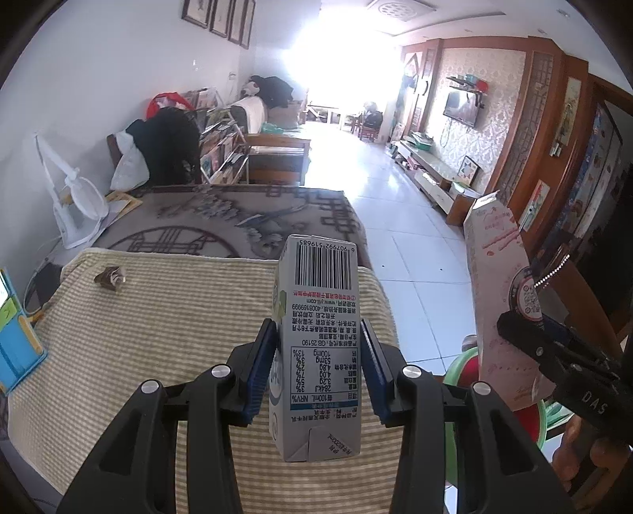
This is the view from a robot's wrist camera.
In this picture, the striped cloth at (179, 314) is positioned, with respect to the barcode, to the left.
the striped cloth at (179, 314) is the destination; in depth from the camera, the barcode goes farther
